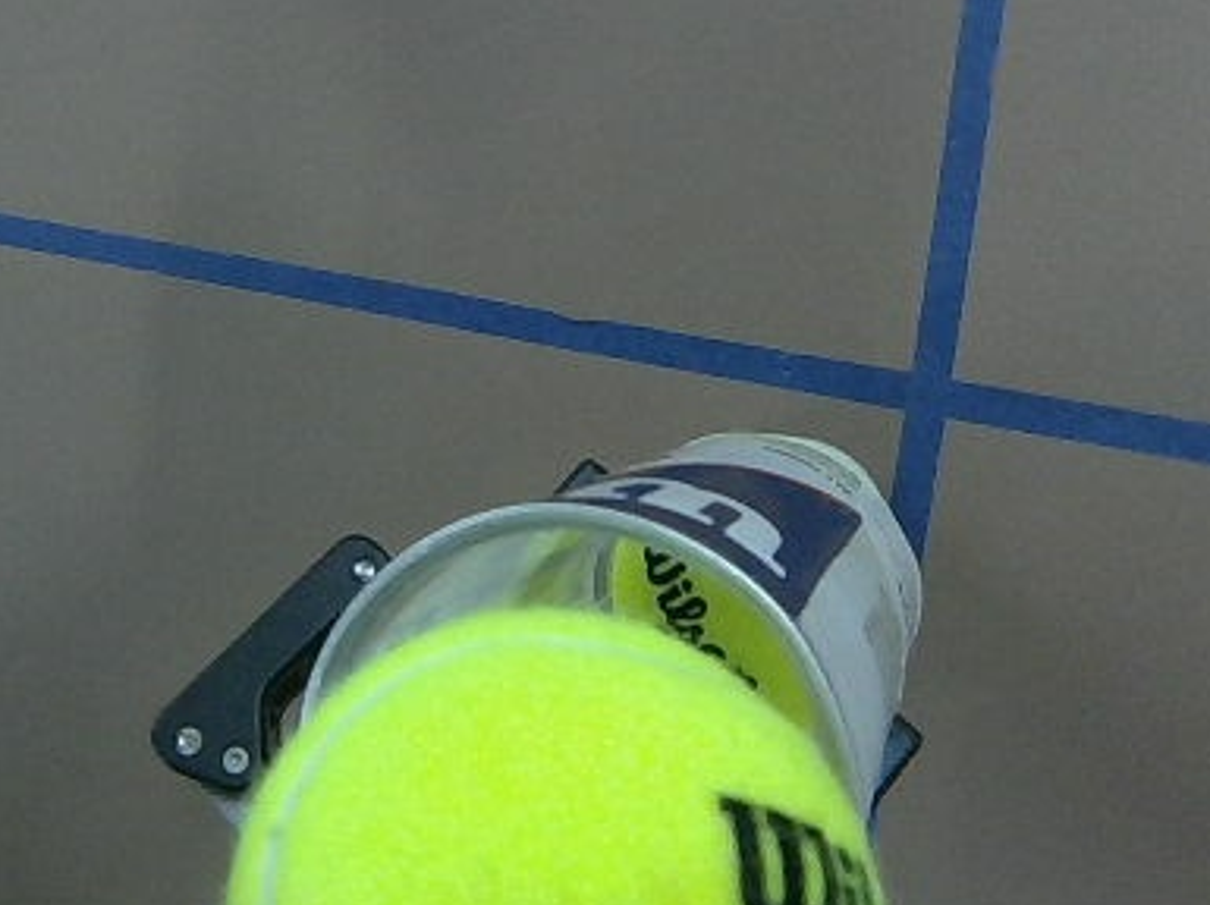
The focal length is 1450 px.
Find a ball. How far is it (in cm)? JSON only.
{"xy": [542, 818], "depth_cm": 12.0}
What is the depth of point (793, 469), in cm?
30.8
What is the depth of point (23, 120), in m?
0.481
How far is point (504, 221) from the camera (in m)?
0.419
